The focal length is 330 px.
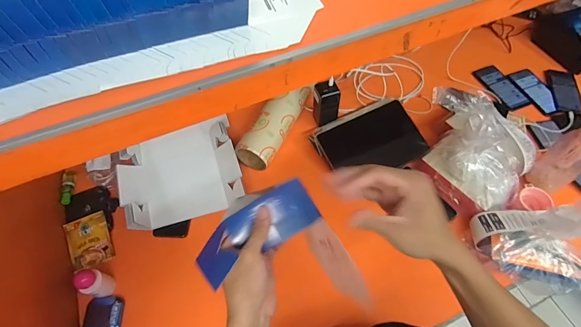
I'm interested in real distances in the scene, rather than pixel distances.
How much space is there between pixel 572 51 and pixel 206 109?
109.6cm

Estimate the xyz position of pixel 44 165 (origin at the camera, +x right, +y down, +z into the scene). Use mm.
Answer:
(-331, 3, 446)

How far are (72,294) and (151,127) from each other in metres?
0.463

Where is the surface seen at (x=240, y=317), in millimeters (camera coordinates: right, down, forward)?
(-53, 163, 352)

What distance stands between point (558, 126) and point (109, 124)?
1.052m

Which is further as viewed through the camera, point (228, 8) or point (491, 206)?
point (491, 206)

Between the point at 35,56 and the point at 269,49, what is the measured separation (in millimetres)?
291

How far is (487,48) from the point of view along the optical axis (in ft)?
3.422

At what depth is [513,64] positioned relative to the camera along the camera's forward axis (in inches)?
39.41

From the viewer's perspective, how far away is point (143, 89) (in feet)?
1.434

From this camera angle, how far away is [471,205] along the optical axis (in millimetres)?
716

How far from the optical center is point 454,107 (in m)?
0.776

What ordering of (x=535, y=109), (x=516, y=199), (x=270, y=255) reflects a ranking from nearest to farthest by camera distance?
(x=270, y=255) < (x=516, y=199) < (x=535, y=109)

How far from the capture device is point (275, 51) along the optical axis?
0.464m

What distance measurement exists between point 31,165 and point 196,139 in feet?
1.462

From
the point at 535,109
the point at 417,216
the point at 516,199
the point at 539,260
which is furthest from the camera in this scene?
the point at 535,109

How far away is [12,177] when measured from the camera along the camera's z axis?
1.427 ft

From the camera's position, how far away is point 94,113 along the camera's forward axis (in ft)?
1.393

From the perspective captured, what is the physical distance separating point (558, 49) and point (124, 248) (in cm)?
133.1

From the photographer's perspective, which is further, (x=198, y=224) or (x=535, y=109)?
(x=535, y=109)

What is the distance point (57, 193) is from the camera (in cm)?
79.4

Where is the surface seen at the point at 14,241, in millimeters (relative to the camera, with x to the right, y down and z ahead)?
(-467, 132, 561)

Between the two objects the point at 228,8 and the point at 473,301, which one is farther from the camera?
the point at 228,8
